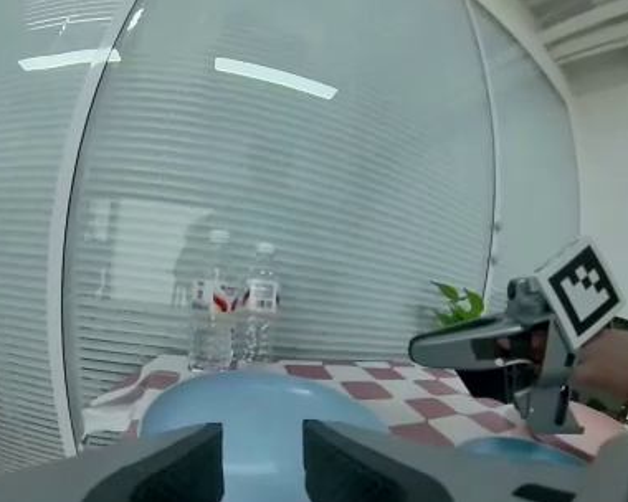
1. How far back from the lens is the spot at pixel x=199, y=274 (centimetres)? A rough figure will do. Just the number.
33
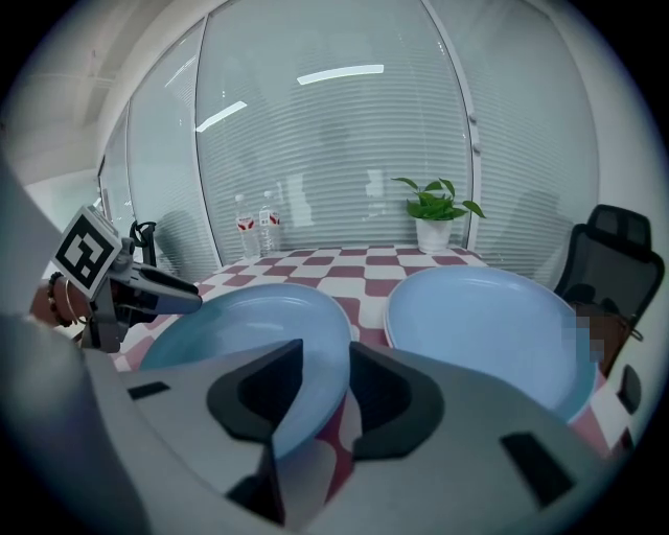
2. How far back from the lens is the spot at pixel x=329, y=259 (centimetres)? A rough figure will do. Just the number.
44
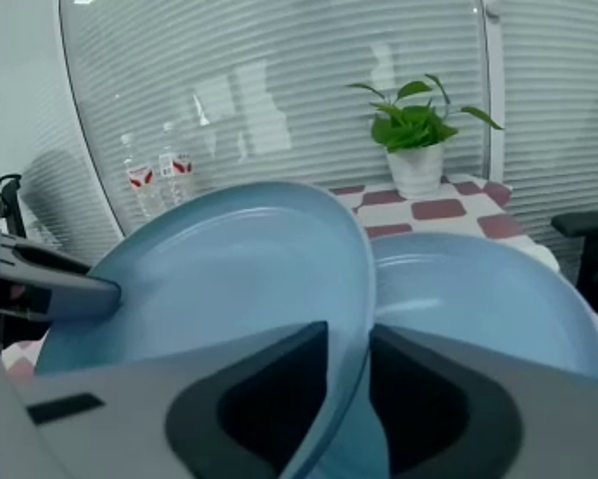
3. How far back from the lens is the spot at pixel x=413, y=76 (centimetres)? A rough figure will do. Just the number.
41
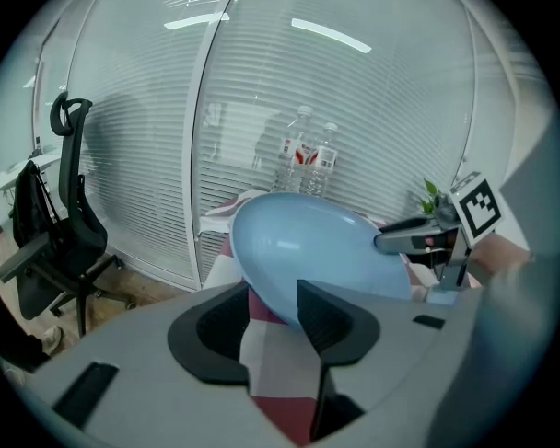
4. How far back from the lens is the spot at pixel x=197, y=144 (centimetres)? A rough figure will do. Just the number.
34
